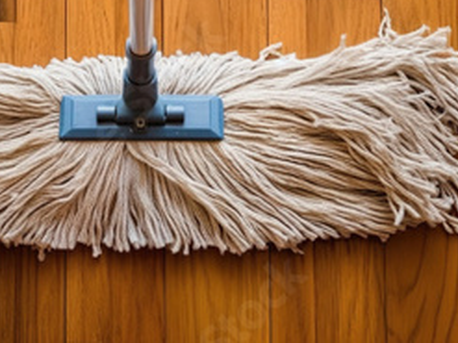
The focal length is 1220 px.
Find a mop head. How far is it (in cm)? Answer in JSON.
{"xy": [138, 191], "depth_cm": 101.9}
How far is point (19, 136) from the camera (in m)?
1.029
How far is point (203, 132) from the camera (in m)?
1.017
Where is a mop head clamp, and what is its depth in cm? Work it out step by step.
Position in the image: (141, 110)
Opposite edges: (62, 108), (223, 112)
Span in pixels = √((223 - 62)² + (112 - 108)²) = 161 px
Real span ≈ 13.5 cm
Distance = focal length · real span / span in pixels = 1220 · 13.5 / 161 = 102.3 cm
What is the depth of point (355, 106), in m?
1.024
